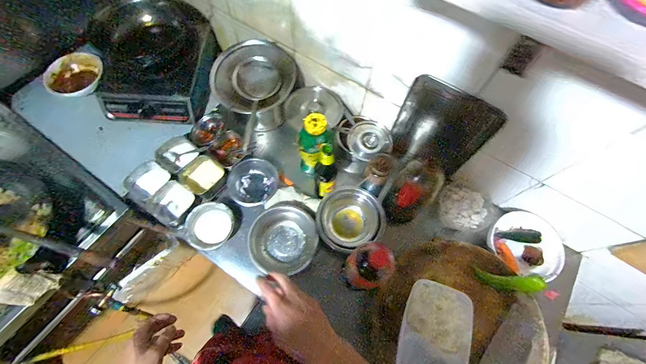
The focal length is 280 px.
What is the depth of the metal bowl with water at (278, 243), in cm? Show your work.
Edge pixels: (288, 202), (288, 276)
Physical size: about 20.4 cm
Apparent size = 276 - 202 = 74 px
Depth = focal length * physical size / apparent size = 280 * 20.4 / 74 = 77.2 cm
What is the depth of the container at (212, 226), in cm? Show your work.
Edge pixels: (183, 226), (235, 226)
Physical size: about 14.5 cm
Apparent size = 235 - 183 = 52 px
Depth = focal length * physical size / apparent size = 280 * 14.5 / 52 = 78.1 cm
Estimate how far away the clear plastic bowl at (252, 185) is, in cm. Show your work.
Edge pixels: (226, 182), (280, 182)
Physical size: about 16.1 cm
Apparent size = 280 - 226 = 54 px
Depth = focal length * physical size / apparent size = 280 * 16.1 / 54 = 83.5 cm
